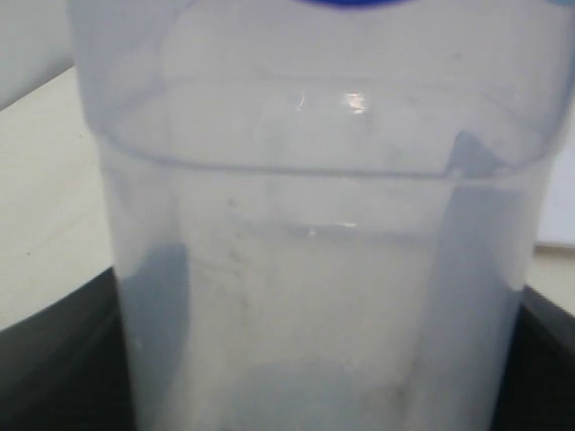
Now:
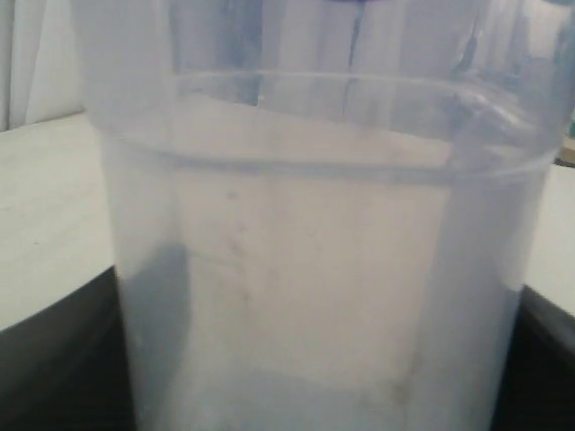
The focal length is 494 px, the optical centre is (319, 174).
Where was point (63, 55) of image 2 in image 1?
out of view
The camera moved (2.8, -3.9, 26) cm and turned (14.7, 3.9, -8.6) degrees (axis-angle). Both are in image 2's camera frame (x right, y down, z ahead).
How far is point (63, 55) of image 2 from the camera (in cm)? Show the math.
Same point in image 1: out of view, so can't triangulate
Depth: about 49.7 cm
